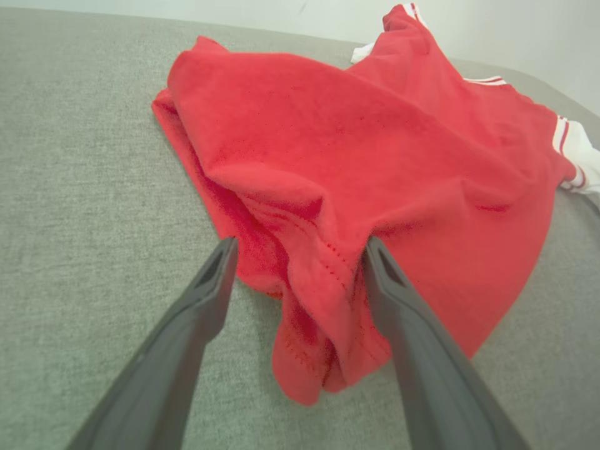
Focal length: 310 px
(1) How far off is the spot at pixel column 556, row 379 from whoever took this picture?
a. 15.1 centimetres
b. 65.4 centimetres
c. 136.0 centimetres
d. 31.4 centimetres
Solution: a
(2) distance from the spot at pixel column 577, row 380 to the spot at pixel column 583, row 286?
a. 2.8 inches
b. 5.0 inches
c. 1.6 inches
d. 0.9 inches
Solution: a
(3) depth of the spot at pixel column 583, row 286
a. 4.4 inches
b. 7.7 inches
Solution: b
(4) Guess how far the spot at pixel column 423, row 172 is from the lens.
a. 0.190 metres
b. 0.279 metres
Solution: a
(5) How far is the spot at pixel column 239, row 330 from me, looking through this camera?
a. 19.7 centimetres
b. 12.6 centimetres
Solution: b
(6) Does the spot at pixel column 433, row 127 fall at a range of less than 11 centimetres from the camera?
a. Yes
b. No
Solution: b
